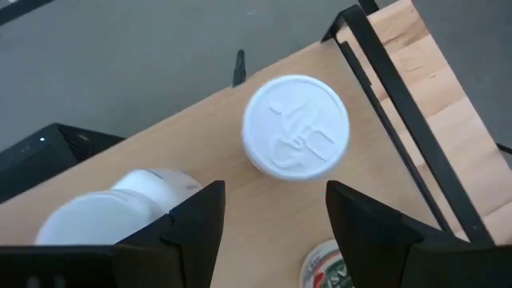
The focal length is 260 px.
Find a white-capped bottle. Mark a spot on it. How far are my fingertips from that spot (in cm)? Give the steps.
Where the fingertips would meet: at (279, 190), depth ≈ 10.9 cm
White-capped bottle: at (296, 138), depth ≈ 9.7 cm
Ahead = object depth - fingertip depth = 9.7 - 10.9 = -1.2 cm
Right of the fingertips ≈ 0.5 cm
Down from the fingertips ≈ -2.1 cm
Straight-line distance = sqrt(ahead^2 + right^2 + down^2) = sqrt((-1.2)^2 + 0.5^2 + (-2.1)^2) = 2.5 cm
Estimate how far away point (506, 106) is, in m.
1.221
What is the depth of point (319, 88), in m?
0.098
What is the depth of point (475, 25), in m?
1.252
